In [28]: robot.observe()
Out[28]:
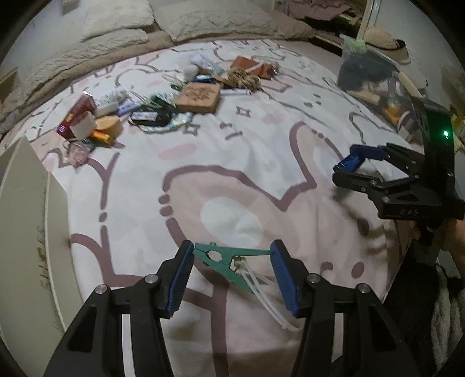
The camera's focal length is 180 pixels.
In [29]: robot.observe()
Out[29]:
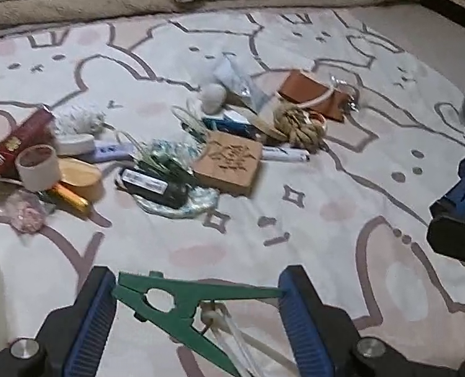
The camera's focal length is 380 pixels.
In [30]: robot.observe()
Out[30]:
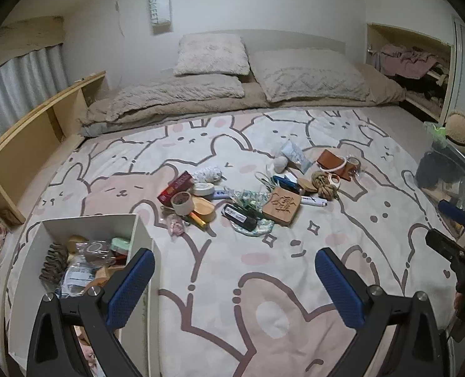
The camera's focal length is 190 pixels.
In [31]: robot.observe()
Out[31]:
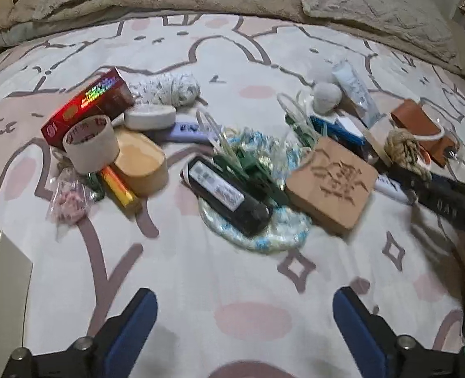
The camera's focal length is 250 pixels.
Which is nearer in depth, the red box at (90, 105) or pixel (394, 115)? Pretty sure it's the red box at (90, 105).
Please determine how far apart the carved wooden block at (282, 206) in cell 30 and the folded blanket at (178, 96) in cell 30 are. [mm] Best guess: 694 millimeters.
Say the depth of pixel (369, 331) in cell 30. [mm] It's roughly 40 millimeters from the lens.
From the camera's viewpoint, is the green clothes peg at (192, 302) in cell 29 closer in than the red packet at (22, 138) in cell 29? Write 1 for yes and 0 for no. 1
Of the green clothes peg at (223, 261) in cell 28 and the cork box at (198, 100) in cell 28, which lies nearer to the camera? The green clothes peg, it seems.
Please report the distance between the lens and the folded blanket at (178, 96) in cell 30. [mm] Close to 778 millimeters.
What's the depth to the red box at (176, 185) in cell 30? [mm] It's 396 millimeters away.
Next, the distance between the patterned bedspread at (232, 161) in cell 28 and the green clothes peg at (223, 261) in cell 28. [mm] It comes to 126 millimeters.
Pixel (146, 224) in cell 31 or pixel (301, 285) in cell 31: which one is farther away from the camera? The more distant is pixel (146, 224) in cell 31.
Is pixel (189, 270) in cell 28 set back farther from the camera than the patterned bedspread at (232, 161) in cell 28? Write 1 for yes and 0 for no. 0
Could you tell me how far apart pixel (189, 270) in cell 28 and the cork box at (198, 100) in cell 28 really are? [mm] It comes to 251 millimeters.
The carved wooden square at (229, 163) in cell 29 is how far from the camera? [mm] Maybe 410 millimeters.
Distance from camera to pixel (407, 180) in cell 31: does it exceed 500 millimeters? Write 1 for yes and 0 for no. 0
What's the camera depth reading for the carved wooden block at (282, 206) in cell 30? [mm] 377 millimeters, roughly.
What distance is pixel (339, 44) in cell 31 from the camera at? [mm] Pixel (339, 44) in cell 31 sits about 477 millimeters away.
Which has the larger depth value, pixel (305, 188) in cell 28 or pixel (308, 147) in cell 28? Pixel (308, 147) in cell 28.
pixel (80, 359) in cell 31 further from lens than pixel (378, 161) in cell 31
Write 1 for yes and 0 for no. 0
